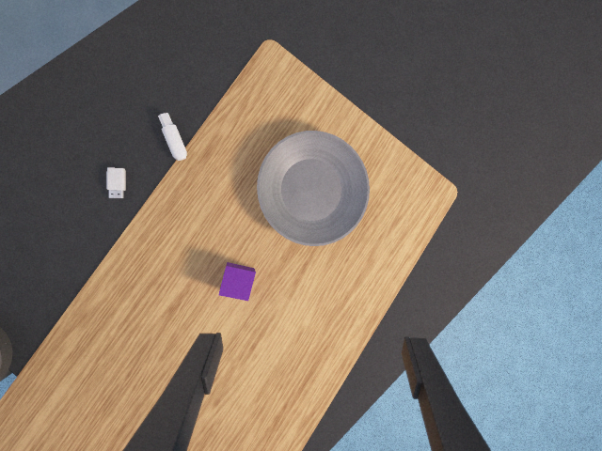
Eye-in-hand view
Prompt: Of the cube at pixel (237, 281) and point (44, 57), which is a longer way from the camera?
Response: Out of the cube at pixel (237, 281) and point (44, 57), the one further from the camera is point (44, 57).

Prompt: what depth is the plate at pixel (313, 188) at
I need it in cm.
Response: The estimated depth of the plate at pixel (313, 188) from the camera is 45.3 cm.

Prompt: Does point (418, 295) or the plug at pixel (172, 137) sit farther from the camera?
Response: Between point (418, 295) and the plug at pixel (172, 137), the greater distance from the camera belongs to point (418, 295).

Prompt: Is the distance from the camera to point (317, 441) smaller than the distance from the camera to point (9, 209)?
Response: No

